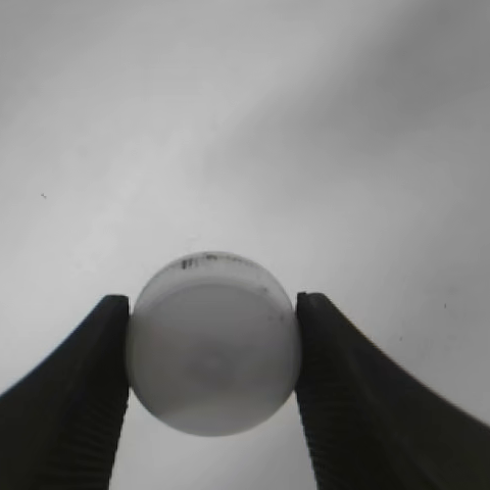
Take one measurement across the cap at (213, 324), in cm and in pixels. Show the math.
Real size ≈ 4.5 cm
Edge pixels: (213, 252), (213, 436)
Apparent size = 436 - 252 = 184 px
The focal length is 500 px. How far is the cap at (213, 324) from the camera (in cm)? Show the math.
Depth = focal length · real size / apparent size = 500 · 4.5 / 184 = 12.2 cm
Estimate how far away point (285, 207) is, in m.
0.25
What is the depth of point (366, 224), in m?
0.25
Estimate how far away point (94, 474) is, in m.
0.09
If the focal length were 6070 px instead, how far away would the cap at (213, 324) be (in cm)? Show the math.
Depth = focal length · real size / apparent size = 6070 · 4.5 / 184 = 148.5 cm
